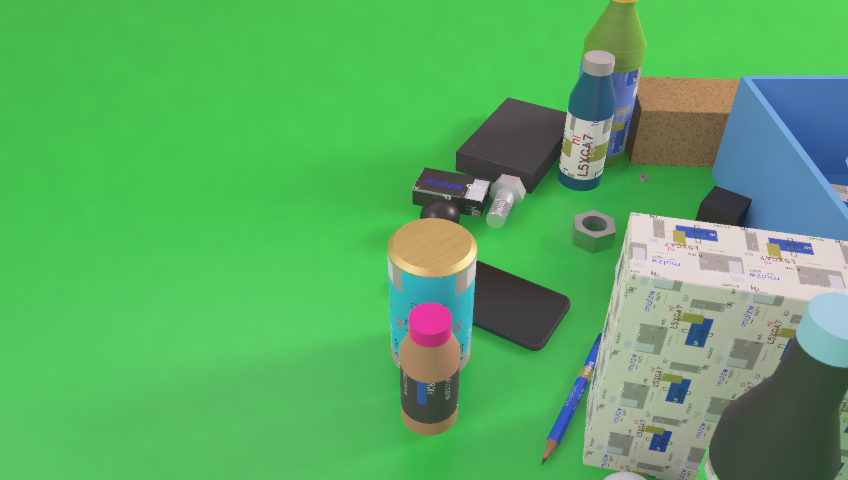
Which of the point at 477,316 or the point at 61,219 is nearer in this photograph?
the point at 477,316

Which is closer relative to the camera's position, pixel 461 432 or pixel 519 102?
pixel 461 432

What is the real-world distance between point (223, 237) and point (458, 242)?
0.298 meters

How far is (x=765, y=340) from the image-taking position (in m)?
0.418

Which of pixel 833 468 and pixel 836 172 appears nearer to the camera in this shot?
pixel 833 468

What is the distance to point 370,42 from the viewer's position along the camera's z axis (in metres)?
1.076

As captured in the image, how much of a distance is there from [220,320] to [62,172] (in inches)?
12.64

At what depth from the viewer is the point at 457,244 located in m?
0.531

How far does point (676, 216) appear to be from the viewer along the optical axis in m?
0.756

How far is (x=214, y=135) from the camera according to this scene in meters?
0.876

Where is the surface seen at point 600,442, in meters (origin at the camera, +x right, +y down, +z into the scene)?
(0.124, 0.142, 0.509)

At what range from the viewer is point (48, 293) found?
66.6cm

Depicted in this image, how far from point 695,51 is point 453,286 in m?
0.721

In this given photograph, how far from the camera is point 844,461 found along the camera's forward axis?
46.6cm

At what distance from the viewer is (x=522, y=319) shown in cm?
63.0

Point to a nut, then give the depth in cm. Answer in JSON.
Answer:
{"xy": [593, 231], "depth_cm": 70.4}

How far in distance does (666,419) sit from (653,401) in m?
0.019

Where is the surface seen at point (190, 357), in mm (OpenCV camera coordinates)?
(-195, 98, 607)

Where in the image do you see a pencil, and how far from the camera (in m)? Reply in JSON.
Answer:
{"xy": [572, 401], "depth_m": 0.562}
